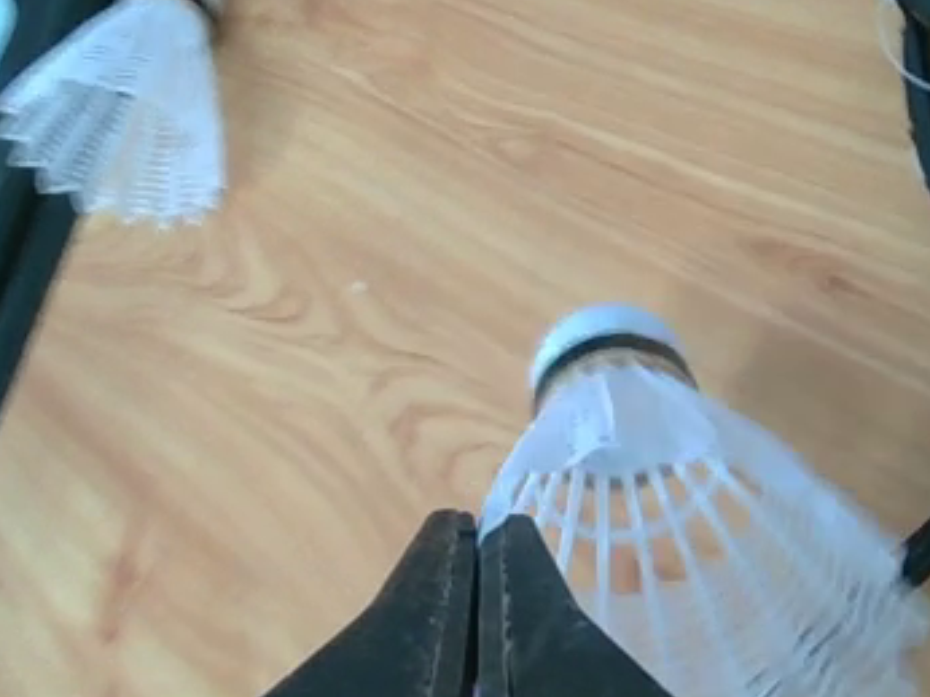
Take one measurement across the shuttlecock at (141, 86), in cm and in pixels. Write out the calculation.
Physical size ≈ 5.5 cm
Edges: (9, 88), (213, 85)
Size in the image = √((213 − 9)² + (88 − 85)²) = 204 px
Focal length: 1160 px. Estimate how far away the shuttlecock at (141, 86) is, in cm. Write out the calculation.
Distance = focal length × physical size / size in the image = 1160 × 5.5 / 204 = 31.3 cm
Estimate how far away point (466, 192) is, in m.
0.278
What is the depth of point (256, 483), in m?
0.305
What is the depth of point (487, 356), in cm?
26.4
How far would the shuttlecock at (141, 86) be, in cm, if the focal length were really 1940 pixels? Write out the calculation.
Distance = focal length × physical size / size in the image = 1940 × 5.5 / 204 = 52.3 cm
